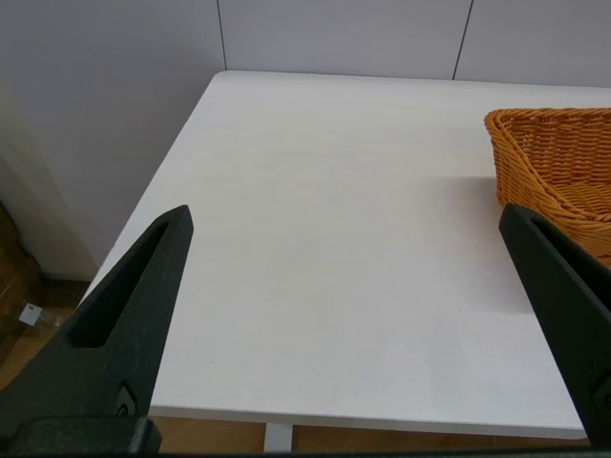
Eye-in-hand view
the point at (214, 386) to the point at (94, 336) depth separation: 215 mm
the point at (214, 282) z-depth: 366 mm
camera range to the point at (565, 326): 87 mm
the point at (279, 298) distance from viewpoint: 352 mm
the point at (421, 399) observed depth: 286 mm
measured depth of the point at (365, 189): 469 mm
